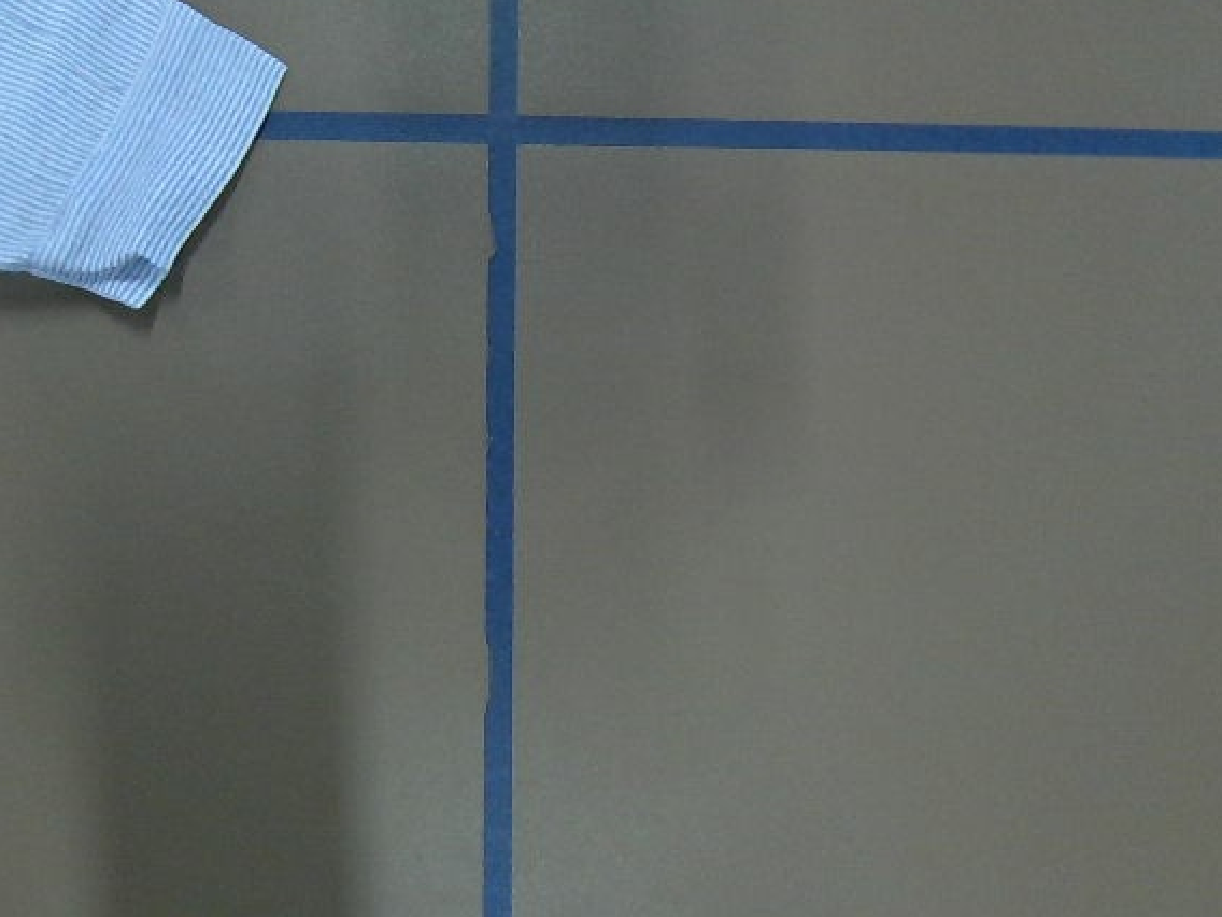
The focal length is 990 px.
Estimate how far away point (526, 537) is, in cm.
35.3
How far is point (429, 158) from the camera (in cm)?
34.9
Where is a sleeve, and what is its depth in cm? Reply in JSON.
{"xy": [52, 134], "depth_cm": 34.0}
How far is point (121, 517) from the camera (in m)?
0.347
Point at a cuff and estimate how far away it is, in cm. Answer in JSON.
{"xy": [181, 138], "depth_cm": 34.2}
